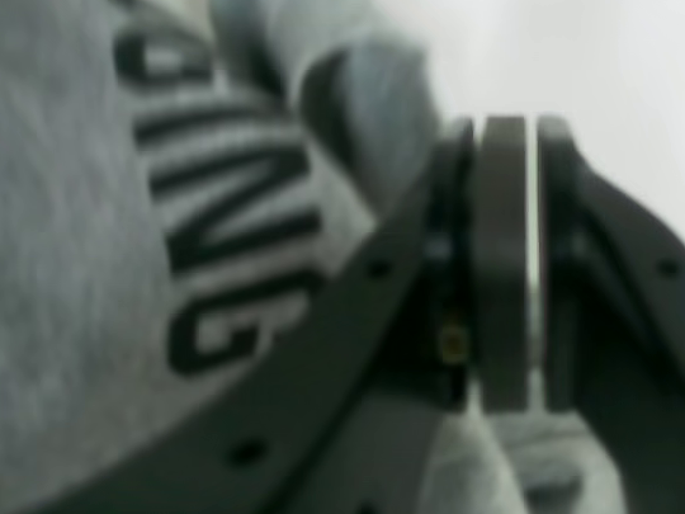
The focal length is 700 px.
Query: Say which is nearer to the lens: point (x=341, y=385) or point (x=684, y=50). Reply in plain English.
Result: Point (x=341, y=385) is closest.
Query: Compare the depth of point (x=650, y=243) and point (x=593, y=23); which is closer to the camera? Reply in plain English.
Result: It's point (x=650, y=243).
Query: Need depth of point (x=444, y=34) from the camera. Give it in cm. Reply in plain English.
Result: Its depth is about 25.6 centimetres.
